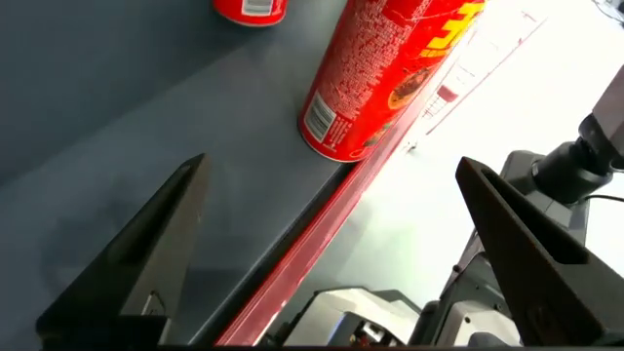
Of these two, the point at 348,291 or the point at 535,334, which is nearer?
the point at 535,334

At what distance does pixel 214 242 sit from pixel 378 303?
0.887 m

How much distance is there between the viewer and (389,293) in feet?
3.281

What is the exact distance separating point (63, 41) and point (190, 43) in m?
0.088

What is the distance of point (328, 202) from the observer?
0.764 feet

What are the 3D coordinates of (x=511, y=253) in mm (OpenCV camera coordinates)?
(57, 20, 90)

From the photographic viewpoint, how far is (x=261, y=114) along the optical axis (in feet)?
0.814

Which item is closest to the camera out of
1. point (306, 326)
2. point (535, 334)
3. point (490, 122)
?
point (535, 334)

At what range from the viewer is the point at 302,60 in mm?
288

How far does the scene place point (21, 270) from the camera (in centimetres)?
16.1

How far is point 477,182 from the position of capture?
0.356ft

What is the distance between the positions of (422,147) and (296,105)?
1507mm

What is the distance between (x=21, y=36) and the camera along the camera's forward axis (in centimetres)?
22.6

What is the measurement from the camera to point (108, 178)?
0.194 m

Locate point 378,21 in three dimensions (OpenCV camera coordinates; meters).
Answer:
(0.034, -0.081, 0.161)

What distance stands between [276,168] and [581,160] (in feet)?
1.574

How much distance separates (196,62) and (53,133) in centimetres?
11.1

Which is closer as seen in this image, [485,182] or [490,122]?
[485,182]

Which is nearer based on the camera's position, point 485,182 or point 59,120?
point 485,182

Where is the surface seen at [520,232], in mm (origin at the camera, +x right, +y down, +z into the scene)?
(57, 13, 86)

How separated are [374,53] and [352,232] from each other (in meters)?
1.160

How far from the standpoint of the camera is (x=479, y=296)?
16.85 inches

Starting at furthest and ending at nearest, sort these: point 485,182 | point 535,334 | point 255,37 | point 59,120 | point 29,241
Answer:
point 255,37, point 59,120, point 29,241, point 485,182, point 535,334
